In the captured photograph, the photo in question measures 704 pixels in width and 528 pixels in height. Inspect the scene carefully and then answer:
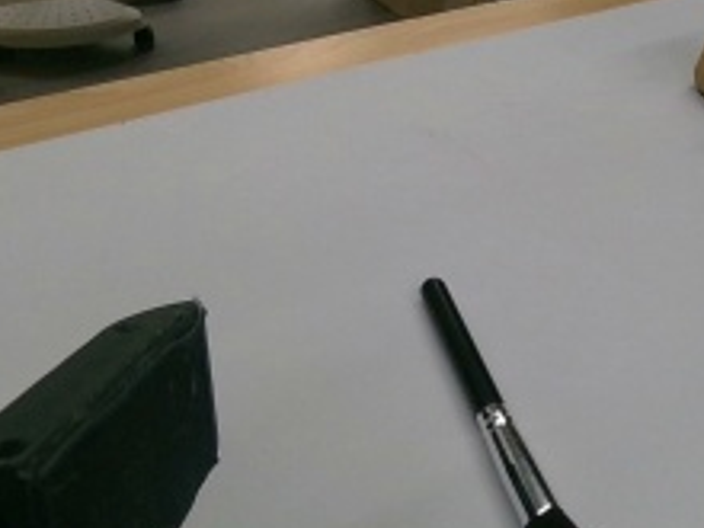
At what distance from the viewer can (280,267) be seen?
326 millimetres

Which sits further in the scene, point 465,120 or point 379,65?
point 379,65

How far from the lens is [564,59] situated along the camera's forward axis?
0.48 metres

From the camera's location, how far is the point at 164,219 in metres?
0.36

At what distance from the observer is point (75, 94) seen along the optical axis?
49.8 centimetres

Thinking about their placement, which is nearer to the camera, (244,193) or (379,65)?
(244,193)

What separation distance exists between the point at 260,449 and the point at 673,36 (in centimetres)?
44.8

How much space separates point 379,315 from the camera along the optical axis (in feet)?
0.98

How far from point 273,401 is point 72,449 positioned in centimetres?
20.4

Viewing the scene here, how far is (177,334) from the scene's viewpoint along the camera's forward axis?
0.285ft

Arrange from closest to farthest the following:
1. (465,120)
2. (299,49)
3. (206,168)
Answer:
(206,168), (465,120), (299,49)

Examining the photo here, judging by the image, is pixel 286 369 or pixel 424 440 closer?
pixel 424 440

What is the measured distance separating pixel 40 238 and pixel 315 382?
16.2cm

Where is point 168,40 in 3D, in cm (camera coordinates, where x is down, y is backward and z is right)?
(-59.7, -195.3, -48.3)

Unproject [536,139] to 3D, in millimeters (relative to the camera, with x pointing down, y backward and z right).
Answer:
(-74, -404, 109)

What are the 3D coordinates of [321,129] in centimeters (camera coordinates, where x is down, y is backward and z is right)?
(-7.9, -41.8, -1.7)

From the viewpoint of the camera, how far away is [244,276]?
32.2cm

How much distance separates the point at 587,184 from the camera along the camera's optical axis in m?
0.37

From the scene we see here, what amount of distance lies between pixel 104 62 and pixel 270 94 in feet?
5.21

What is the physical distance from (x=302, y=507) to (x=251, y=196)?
181 millimetres

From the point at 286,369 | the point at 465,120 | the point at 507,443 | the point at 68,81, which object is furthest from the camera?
the point at 68,81

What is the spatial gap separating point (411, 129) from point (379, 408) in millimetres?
206

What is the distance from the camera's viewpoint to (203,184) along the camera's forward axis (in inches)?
14.87
